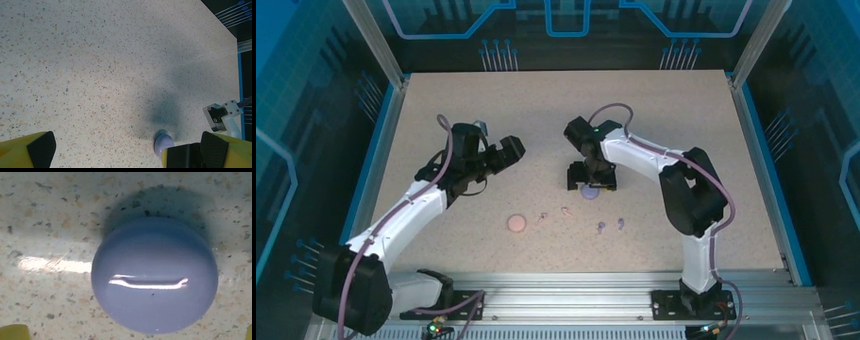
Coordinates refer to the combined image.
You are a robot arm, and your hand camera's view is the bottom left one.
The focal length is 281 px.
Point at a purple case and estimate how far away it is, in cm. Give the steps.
Pixel: (153, 275)
Edges: (91, 275), (217, 275)
Span in the image = 217 - 91 = 126 px
Actual span: about 4.8 cm
Distance from the camera = focal length * actual span / span in the image = 281 * 4.8 / 126 = 10.7 cm
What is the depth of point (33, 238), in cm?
12.1
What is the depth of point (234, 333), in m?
0.133
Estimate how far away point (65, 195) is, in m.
0.112
